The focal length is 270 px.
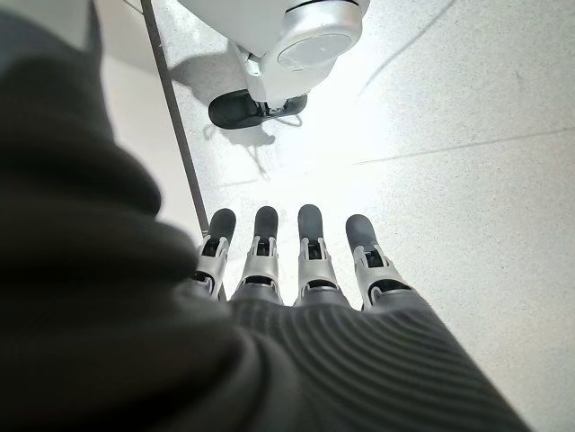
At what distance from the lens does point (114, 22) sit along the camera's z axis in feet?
1.070

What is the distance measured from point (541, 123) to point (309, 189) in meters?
0.411

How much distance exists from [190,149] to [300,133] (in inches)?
8.57

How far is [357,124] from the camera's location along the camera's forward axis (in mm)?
488

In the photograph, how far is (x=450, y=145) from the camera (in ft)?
1.577

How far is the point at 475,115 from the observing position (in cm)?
46.3

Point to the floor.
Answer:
(467, 162)

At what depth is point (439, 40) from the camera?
17.33 inches

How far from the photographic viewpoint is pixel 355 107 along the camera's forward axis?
1.578 ft

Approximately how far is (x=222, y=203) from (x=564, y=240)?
0.668 m

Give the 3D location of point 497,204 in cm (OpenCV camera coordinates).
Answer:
(43.5, -2.8, 49.9)

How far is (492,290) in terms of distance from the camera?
21.43 inches

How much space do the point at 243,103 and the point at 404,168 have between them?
0.319 m

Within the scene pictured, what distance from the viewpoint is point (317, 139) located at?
503 millimetres

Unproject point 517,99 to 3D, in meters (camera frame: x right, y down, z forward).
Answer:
(0.431, -0.204, 0.447)
